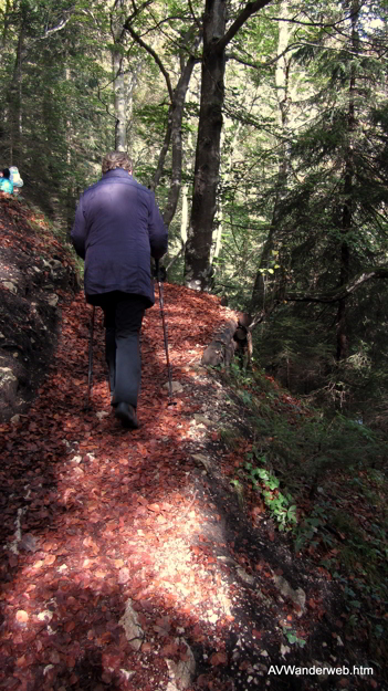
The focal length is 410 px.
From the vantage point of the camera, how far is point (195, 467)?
325 cm

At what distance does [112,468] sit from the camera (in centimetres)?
317

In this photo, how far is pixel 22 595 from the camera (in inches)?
82.4

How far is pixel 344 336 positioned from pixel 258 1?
21.9ft

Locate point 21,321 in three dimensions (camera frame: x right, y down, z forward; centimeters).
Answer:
(-186, -26, 442)

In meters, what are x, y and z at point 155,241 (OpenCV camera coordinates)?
(-0.36, -0.96, 3.79)

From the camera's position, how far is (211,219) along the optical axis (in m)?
8.46

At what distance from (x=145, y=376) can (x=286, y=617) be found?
2885 mm

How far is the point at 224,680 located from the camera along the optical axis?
1979mm

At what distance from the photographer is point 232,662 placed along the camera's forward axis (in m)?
2.08

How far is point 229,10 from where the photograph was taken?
34.5ft

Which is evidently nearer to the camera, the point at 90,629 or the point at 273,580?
the point at 90,629

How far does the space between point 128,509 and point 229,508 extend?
77 centimetres

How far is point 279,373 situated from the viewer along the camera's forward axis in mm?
9539

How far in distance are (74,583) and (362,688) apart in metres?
1.88

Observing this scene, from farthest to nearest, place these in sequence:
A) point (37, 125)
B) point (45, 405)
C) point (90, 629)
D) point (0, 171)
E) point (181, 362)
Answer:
point (37, 125)
point (0, 171)
point (181, 362)
point (45, 405)
point (90, 629)

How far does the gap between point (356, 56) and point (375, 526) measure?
9916mm

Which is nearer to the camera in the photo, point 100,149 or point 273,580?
point 273,580

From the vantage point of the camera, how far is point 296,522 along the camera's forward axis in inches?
134

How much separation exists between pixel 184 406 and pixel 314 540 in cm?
166

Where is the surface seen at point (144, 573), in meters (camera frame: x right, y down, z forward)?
(-0.28, 1.29, 2.33)

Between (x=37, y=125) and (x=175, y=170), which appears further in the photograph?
(x=37, y=125)

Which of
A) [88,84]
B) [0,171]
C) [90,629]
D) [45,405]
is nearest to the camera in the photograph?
[90,629]
